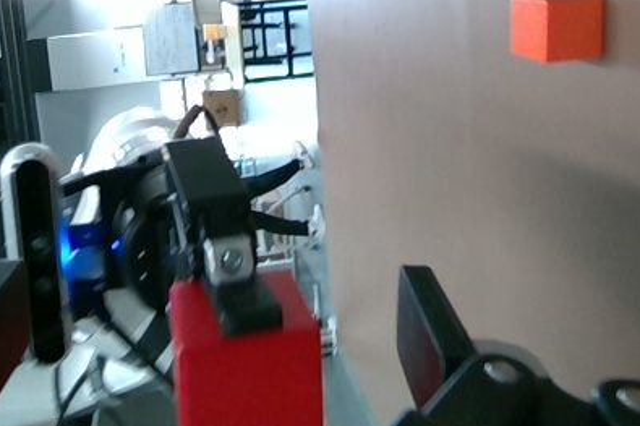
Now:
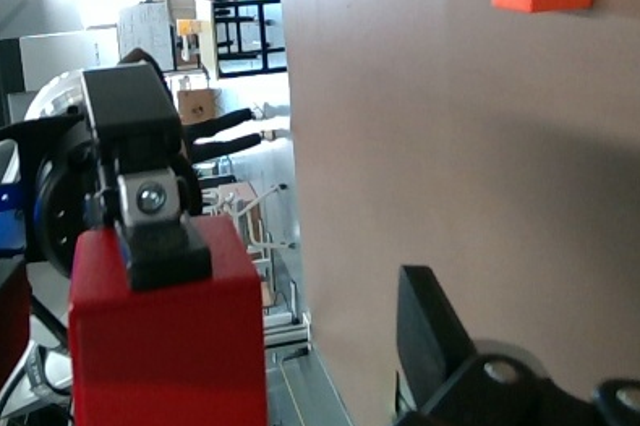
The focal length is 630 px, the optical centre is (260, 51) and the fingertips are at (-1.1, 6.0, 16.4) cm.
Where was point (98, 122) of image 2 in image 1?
[186, 195]
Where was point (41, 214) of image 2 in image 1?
[124, 254]
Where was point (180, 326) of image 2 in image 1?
[258, 364]
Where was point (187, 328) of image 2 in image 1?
[263, 366]
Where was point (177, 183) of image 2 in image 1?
[250, 247]
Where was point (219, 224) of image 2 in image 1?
[283, 279]
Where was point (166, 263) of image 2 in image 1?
[246, 315]
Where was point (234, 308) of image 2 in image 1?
[299, 352]
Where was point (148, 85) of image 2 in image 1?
[222, 159]
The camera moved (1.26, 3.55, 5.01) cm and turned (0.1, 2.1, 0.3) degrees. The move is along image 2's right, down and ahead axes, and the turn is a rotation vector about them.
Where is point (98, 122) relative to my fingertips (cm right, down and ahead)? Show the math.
In image 1: (186, 195)
Lens distortion: small
Without the rotation = (186, 195) rotated by (-0.1, -2.1, -0.3) degrees = (163, 197)
Parallax in y = 197 - 122 = 75 px
Pixels from centre = 197 - 51 = 146 px
Depth = (focal length * move down - pixels from centre * move ahead) / parallax = (630 * 3.55 - 146 * 5.01) / 75 = (2236.5 - 731.46) / 75 = 1505.04 / 75 = 20.1 cm
Right of the camera = (x - centre x) * depth / focal length = (98 - 260) * 20.1 / 630 = -5.2 cm
Down from the camera = (y - centre y) * depth / focal length = (122 - 51) * 20.1 / 630 = 2.3 cm
From the fingertips = (right, down, depth) - fingertips = (-5.2, 2.3, 20.1) - (-1.1, 6.0, 16.4) = (-4.1, -3.7, 3.7) cm
Would closing now pinch that exact spot? no
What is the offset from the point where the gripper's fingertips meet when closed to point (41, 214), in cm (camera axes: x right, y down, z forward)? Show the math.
In image 1: (124, 254)
Lens distortion: small
Without the rotation = (124, 254) rotated by (-0.1, -2.1, -0.3) degrees = (101, 258)
Parallax in x = 101 - 41 = 60 px
Pixels from centre = 101 - 260 = -159 px
Depth = (focal length * move right - pixels from centre * move ahead) / parallax = (630 * 1.26 - (-159) * 5.01) / 60 = (793.8 - (-796.59)) / 60 = 1590.39 / 60 = 26.5 cm
Right of the camera = (x - centre x) * depth / focal length = (41 - 260) * 26.5 / 630 = -9.2 cm
Down from the camera = (y - centre y) * depth / focal length = (214 - 51) * 26.5 / 630 = 6.9 cm
From the fingertips = (right, down, depth) - fingertips = (-9.2, 6.9, 26.5) - (-1.1, 6.0, 16.4) = (-8.1, 0.9, 10.1) cm
Would closing now pinch that exact spot? no
